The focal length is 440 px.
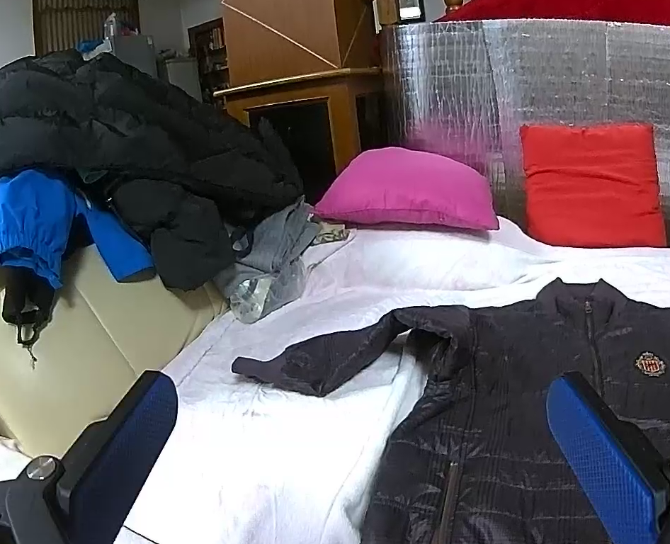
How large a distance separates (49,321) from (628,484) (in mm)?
766

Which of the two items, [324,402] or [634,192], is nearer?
[324,402]

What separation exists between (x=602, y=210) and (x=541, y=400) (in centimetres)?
72.6

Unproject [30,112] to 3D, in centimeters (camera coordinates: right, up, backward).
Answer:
(-54.1, 26.8, -58.9)

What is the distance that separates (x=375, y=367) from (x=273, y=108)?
891 mm

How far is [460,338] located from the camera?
0.524 meters

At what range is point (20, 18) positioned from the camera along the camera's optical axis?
9.975ft

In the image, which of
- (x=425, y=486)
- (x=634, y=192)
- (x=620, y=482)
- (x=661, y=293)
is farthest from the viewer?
(x=634, y=192)

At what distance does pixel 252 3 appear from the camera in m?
1.128

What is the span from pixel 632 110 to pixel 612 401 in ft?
3.268

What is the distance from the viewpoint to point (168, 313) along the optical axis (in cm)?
79.2

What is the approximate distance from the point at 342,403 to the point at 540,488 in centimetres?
30.0

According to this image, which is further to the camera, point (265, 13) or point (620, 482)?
point (265, 13)

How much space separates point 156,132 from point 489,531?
2.570 feet

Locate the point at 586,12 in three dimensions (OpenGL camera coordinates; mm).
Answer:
(731, 756, -947)

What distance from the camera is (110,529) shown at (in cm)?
7.2

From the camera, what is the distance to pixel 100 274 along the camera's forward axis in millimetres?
710

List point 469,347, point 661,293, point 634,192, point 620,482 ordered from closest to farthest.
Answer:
point 620,482, point 469,347, point 661,293, point 634,192

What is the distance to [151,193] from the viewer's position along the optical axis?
721 millimetres

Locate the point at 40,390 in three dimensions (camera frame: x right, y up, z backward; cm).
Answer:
(-47.9, -19.7, -56.9)

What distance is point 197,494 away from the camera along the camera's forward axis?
476 millimetres

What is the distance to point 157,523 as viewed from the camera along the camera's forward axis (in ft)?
1.426
